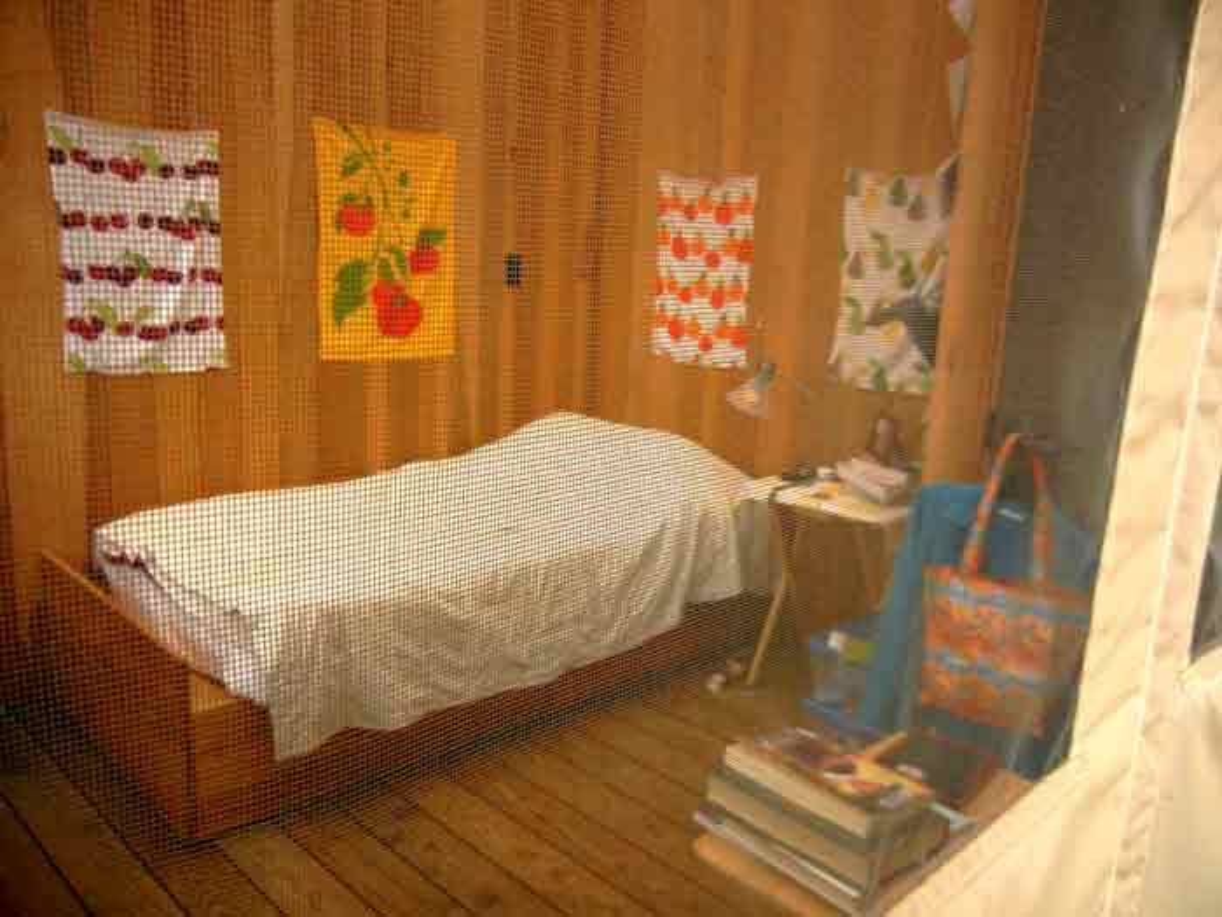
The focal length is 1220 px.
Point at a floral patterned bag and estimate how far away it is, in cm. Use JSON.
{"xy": [1004, 627], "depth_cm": 208.9}
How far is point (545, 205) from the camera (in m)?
1.47
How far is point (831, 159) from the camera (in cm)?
176.5
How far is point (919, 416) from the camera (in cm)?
191.1
